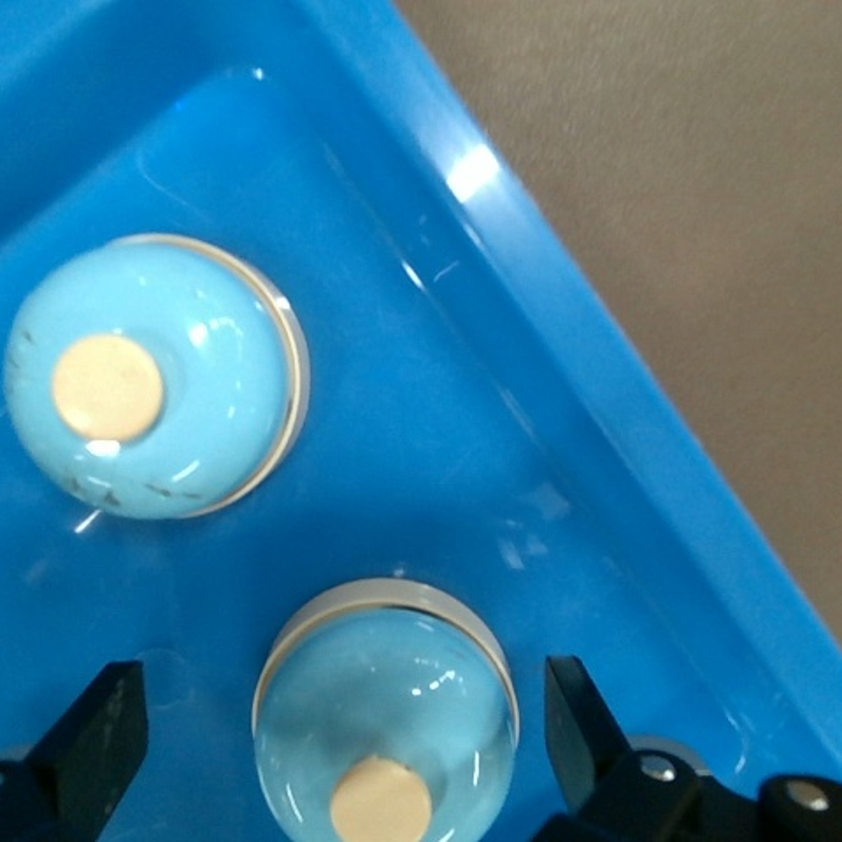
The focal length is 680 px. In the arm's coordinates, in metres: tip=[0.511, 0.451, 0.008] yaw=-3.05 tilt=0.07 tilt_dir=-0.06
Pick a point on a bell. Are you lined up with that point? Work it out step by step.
Bell: pixel (386, 720)
Spot straight below the gripper: (345, 670)
Gap right in the picture ~ 0.012 m
Gap up in the picture ~ 0.002 m
Picture right, in the arm's axes = (cos(yaw), sin(yaw)) = (cos(-3.05), sin(-3.05)) = (-0.996, -0.091)
Picture up, in the arm's axes = (-sin(yaw), cos(yaw)) = (0.091, -0.996)
Move = gap right * picture right + gap up * picture up = 0.012 * (-0.996, -0.091) + 0.002 * (0.091, -0.996) = (-0.012, -0.003) m
Target = tip + move = (0.511, 0.451) + (-0.012, -0.003) = (0.499, 0.448) m
Length of the move = sqrt((-0.012)**2 + (-0.003)**2) = 0.012 m
Lined up (within 0.02 m)? 0.012 < 0.02, so yes
